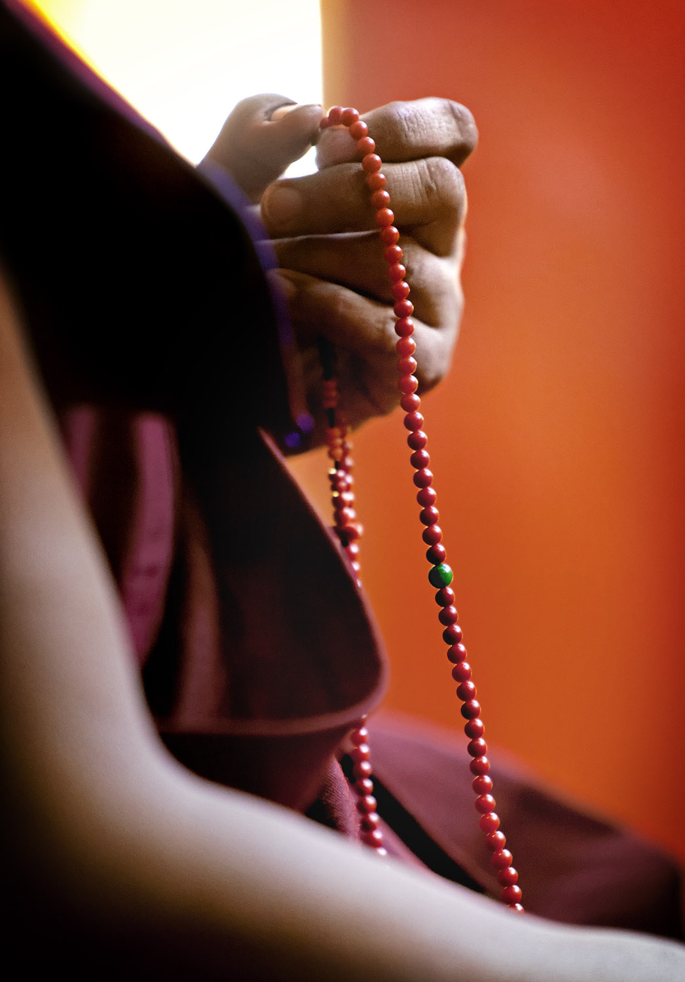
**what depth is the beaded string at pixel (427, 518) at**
25.7 cm

